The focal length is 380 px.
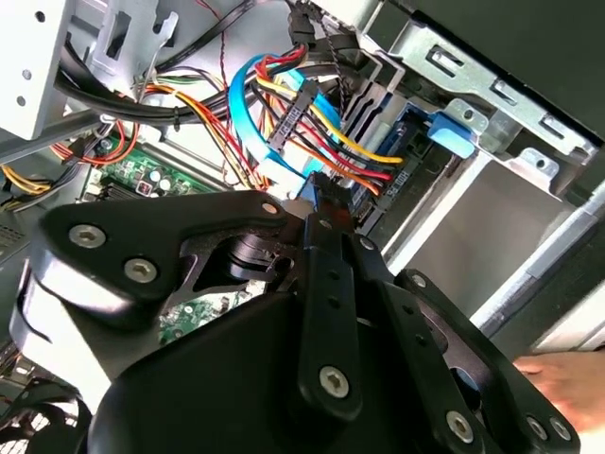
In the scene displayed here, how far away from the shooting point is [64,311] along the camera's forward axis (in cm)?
6.5

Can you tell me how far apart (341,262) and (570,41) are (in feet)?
0.321

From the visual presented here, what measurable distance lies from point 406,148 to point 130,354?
0.121m

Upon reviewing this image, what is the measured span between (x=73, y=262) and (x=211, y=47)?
247 millimetres

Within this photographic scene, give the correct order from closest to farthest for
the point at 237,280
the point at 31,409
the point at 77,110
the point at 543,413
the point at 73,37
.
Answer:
the point at 543,413
the point at 237,280
the point at 77,110
the point at 73,37
the point at 31,409

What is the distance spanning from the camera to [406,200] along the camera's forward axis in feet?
0.519

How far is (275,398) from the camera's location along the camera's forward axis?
0.208ft

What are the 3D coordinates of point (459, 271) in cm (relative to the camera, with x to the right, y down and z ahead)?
(9.6, 2.8, 22.6)

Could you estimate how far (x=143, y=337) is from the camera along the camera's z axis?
0.234 feet

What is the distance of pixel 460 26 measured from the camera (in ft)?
0.367

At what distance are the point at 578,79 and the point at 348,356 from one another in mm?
116

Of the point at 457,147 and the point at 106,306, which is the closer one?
the point at 106,306

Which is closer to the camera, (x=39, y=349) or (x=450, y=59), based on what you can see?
(x=39, y=349)

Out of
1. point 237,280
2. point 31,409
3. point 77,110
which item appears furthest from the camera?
point 31,409

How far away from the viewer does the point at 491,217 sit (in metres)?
0.219

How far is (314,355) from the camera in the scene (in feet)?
0.219

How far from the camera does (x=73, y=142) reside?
0.841ft

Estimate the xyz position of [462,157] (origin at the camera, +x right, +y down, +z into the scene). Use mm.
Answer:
(61, -26, 140)

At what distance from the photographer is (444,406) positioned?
0.069 m

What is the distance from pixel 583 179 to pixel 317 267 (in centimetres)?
11.2

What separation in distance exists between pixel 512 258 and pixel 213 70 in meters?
0.232

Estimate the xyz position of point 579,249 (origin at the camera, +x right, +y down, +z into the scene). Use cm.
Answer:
(10.8, 0.9, 14.4)

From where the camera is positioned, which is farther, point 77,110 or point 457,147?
point 77,110
